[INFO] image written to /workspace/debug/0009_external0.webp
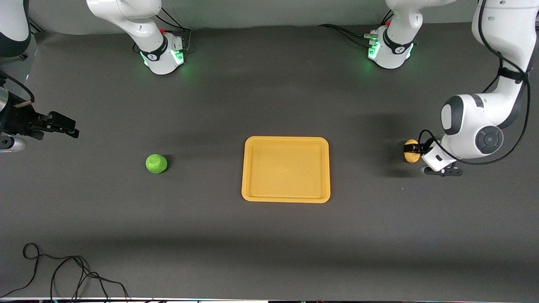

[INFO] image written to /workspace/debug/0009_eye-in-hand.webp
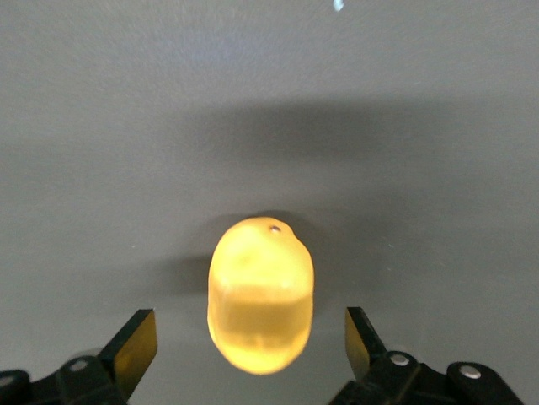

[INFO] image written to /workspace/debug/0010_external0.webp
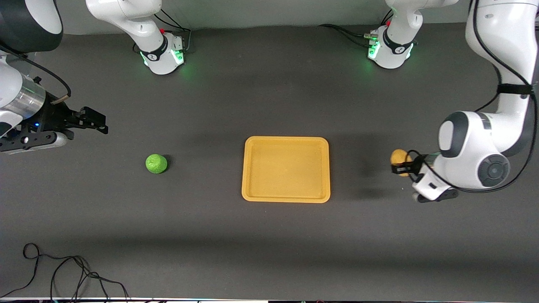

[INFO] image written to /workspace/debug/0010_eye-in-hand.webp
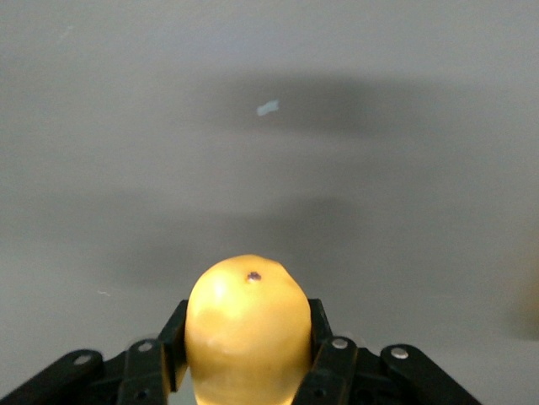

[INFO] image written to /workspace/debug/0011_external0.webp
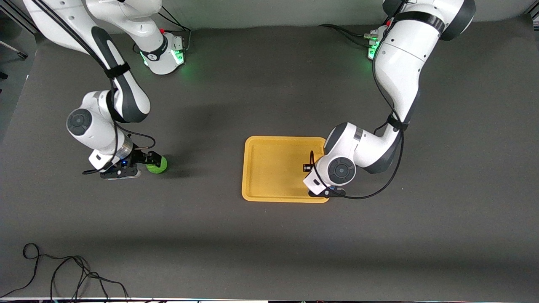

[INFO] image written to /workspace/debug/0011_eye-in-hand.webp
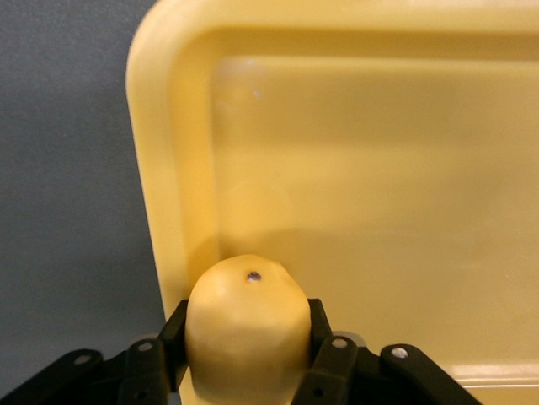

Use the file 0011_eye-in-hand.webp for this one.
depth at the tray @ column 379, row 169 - 0.158 m
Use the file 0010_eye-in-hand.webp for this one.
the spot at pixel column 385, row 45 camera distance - 0.201 m
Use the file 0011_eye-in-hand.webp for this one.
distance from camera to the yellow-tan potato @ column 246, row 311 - 0.121 m
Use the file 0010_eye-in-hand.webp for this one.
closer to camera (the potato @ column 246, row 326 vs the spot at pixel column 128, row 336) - The potato @ column 246, row 326
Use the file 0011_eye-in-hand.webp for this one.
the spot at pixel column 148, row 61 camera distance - 0.111 m
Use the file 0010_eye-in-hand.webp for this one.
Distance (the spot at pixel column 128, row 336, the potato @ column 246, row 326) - 0.256 m
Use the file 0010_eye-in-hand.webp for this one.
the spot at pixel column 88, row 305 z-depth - 0.300 m
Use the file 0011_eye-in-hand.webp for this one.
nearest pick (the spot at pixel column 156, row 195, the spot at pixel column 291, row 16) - The spot at pixel column 291, row 16
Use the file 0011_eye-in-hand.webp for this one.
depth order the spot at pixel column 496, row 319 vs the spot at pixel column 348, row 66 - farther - The spot at pixel column 496, row 319
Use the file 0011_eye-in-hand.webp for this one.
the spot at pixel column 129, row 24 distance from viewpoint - 0.130 m
